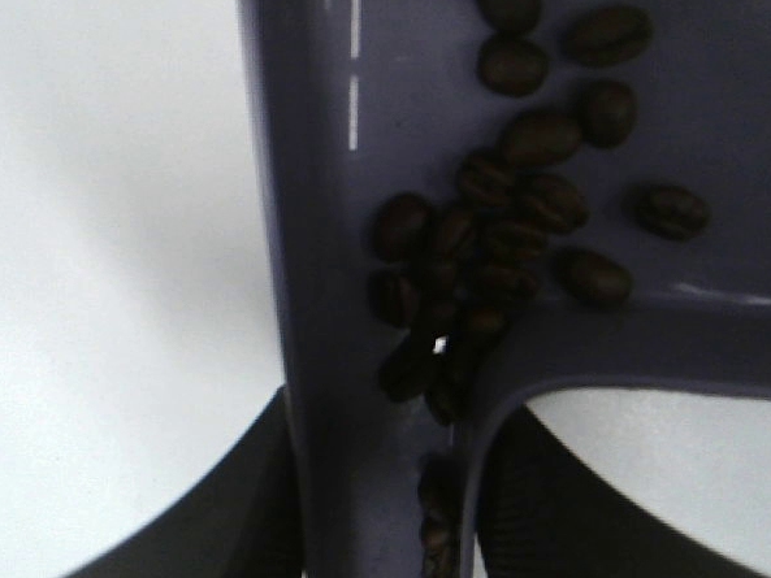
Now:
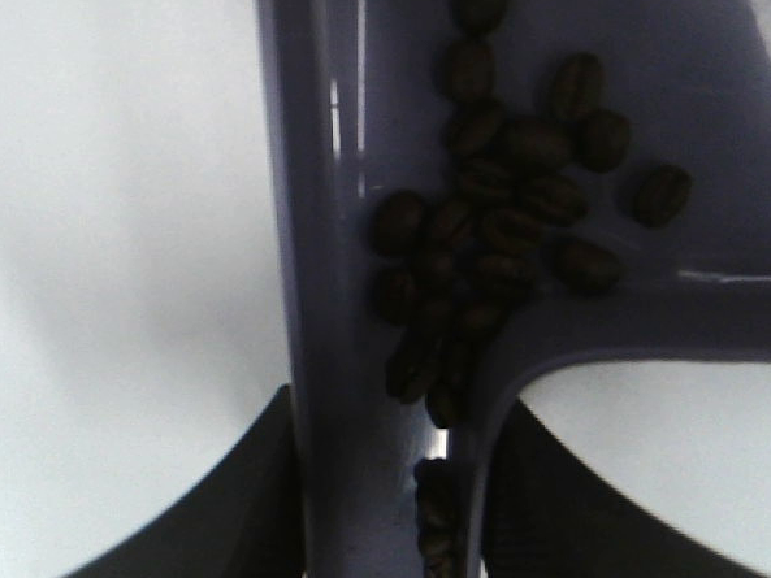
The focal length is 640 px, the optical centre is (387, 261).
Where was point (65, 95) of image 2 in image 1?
[116, 55]
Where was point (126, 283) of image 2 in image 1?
[192, 239]
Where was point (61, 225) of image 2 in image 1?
[129, 185]
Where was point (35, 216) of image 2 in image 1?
[106, 178]
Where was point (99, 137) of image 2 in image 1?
[151, 93]
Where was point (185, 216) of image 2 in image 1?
[236, 166]
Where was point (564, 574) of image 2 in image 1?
on the gripper
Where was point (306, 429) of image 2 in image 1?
on the gripper
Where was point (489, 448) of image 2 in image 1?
on the gripper
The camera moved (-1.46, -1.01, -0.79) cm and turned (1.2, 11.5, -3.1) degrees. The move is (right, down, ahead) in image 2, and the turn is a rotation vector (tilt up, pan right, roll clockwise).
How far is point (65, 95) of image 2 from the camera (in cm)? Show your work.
Match in image 1: (116, 55)
Lens distortion: small
Without the rotation = (116, 55) rotated by (-1.2, -11.5, 3.1) degrees = (-36, 28)
Disparity in x = -36 − 65 = -101 px
Pixels from centre = -36 − 387 = -423 px
Depth = (focal length × move right − pixels from centre × move ahead) ÷ disparity = (640 × (-1.46) − (-423) × (-0.79)) ÷ (-101) = (-934.4 − 334.17) ÷ (-101) = -1268.57 ÷ (-101) = 12.6 cm
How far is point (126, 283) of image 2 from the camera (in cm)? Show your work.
Match in image 1: (192, 239)
Lens distortion: small
Without the rotation = (192, 239) rotated by (-1.2, -11.5, 3.1) degrees = (42, 236)
Disparity in x = 42 − 126 = -84 px
Pixels from centre = 42 − 387 = -345 px
Depth = (focal length × move right − pixels from centre × move ahead) ÷ disparity = (640 × (-1.46) − (-345) × (-0.79)) ÷ (-84) = (-934.4 − 272.55) ÷ (-84) = -1206.95 ÷ (-84) = 14.4 cm
